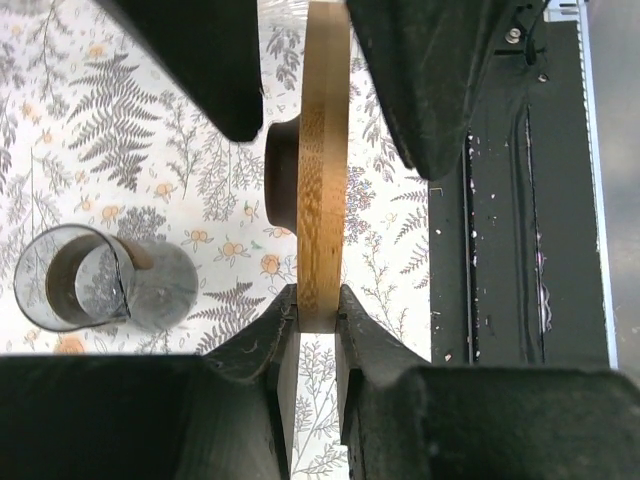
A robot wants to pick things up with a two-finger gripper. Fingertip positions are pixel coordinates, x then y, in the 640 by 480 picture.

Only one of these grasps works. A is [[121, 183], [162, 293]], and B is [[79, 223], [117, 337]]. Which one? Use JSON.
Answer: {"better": "B", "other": "slips"}

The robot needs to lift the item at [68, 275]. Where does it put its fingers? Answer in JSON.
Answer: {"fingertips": [[119, 331], [138, 235]]}

